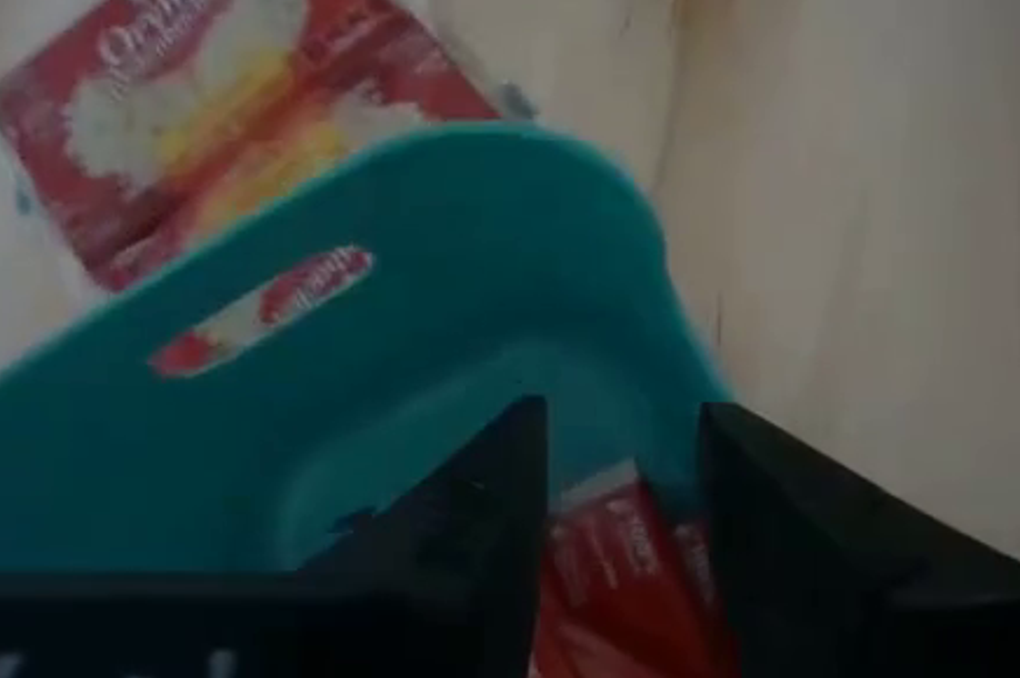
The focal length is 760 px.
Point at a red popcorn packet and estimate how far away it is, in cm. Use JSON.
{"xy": [630, 599], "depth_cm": 20.1}
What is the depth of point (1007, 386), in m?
0.238
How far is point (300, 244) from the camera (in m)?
0.172
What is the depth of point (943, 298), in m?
0.248
